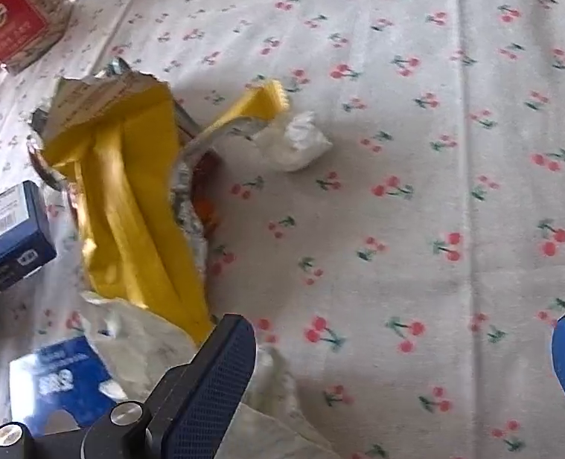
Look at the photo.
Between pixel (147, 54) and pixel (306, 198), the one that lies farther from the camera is pixel (147, 54).
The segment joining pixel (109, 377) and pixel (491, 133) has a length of 22.4cm.
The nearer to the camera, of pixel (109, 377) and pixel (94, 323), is pixel (94, 323).
